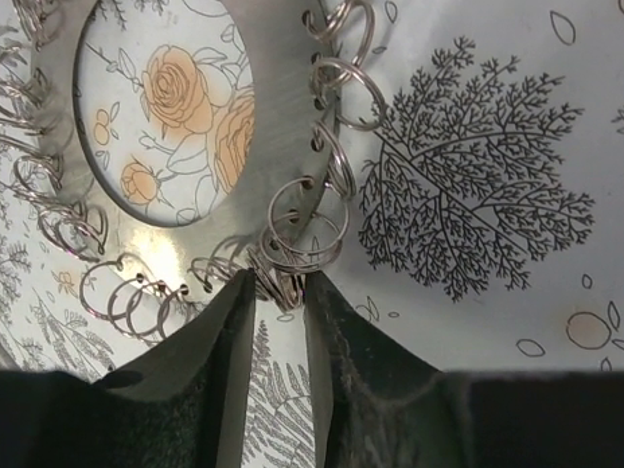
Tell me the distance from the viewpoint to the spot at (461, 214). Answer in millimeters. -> 134 mm.
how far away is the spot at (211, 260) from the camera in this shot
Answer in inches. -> 7.0 in.
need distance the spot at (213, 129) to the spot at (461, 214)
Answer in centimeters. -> 8.2 cm.
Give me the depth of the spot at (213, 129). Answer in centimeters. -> 16.8 cm.
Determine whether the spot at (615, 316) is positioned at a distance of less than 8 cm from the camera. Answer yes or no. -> No.
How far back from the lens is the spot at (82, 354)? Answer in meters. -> 0.233 m.
